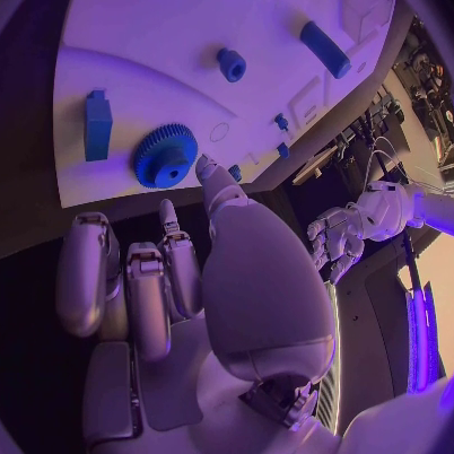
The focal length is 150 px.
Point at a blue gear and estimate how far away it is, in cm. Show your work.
Pixel: (165, 156)
Edges: (136, 176), (194, 138)
Span in the image = sqrt((194 - 136)^2 + (176 - 138)^2) = 69 px
Real span ≈ 5.6 cm
Depth = focal length * real span / span in the image = 150 * 5.6 / 69 = 12.2 cm
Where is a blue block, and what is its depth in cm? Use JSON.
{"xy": [97, 128], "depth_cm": 5.3}
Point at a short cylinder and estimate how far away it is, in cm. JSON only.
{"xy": [232, 64], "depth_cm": 6.5}
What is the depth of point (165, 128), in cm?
10.6
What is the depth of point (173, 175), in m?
0.13
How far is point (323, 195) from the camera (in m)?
1.84
